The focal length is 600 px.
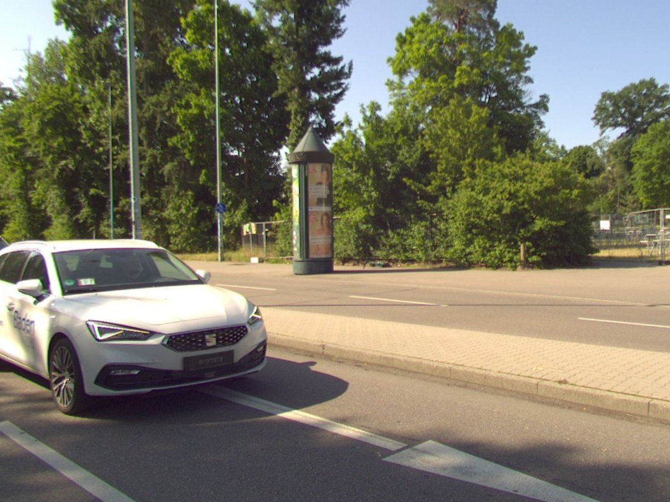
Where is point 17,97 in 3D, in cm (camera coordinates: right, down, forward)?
(-3368, -1605, 6786)

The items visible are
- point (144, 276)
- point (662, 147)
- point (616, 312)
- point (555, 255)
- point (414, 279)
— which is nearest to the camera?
point (144, 276)

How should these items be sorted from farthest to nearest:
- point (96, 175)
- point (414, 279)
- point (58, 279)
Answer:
point (96, 175)
point (414, 279)
point (58, 279)

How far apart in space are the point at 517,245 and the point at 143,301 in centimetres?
1792

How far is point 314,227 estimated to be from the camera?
22125 millimetres

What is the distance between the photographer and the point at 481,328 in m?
9.62

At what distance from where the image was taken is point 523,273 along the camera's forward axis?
19.8 m

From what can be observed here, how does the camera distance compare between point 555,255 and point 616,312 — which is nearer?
point 616,312

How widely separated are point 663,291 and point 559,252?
22.0 ft

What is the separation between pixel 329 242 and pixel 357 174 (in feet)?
18.4

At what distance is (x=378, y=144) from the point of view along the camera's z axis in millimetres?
25061

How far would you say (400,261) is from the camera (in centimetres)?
2482

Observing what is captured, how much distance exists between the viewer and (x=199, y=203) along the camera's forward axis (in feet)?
134

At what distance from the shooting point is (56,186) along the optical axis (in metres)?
52.5

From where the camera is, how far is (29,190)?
68.6 metres

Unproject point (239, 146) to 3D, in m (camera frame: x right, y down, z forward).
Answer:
(-6.21, -6.68, 40.18)

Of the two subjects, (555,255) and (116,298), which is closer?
(116,298)

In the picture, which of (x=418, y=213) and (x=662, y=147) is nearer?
(x=418, y=213)

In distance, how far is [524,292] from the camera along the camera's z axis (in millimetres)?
15129

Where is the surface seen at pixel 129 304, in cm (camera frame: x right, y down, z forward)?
(-172, 43, 533)

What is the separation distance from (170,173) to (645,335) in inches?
1377

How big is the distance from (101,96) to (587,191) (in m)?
36.9

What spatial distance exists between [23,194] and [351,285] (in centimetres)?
5615
